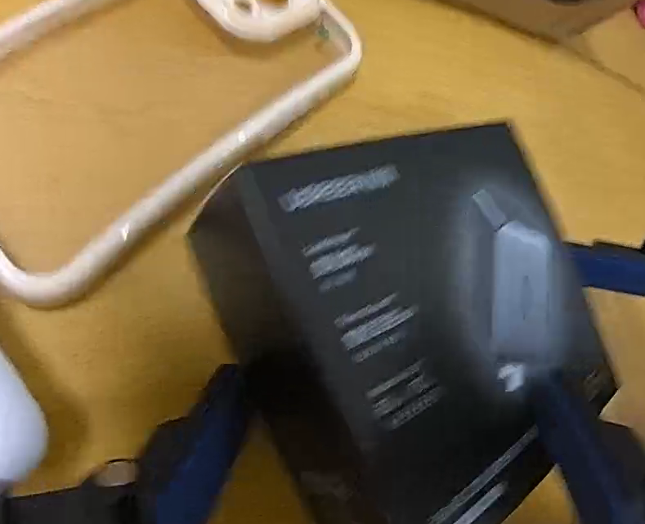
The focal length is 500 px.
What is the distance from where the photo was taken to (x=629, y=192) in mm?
256

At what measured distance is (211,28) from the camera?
5.84 inches

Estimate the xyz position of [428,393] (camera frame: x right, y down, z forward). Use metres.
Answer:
(0.021, 0.027, 0.098)

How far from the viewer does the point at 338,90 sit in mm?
170

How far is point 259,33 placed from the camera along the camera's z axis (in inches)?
5.90

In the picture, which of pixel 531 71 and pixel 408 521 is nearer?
pixel 408 521

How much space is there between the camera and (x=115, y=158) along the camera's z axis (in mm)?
126

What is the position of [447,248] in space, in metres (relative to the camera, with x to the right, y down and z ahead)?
(0.027, -0.003, 0.105)

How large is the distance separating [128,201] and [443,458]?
9.8 cm

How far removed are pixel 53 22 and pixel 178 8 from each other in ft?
0.139

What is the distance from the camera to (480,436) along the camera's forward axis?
0.101 meters

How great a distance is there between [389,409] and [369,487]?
0.053 feet

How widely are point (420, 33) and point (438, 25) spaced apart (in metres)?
0.015

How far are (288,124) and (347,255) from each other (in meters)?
0.075

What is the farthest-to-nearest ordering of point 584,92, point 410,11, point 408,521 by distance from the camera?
1. point 584,92
2. point 410,11
3. point 408,521

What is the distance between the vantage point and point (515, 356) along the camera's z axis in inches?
4.30

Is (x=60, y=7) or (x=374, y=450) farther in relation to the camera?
(x=60, y=7)

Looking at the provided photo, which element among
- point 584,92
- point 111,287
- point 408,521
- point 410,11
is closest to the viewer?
point 408,521

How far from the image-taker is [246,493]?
11.8cm

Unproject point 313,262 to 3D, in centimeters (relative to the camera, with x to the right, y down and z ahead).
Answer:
(-0.2, 0.0, 9.1)

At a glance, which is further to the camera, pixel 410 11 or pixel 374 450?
pixel 410 11

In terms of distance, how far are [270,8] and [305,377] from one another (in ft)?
0.409

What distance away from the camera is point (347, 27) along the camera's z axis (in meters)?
0.170
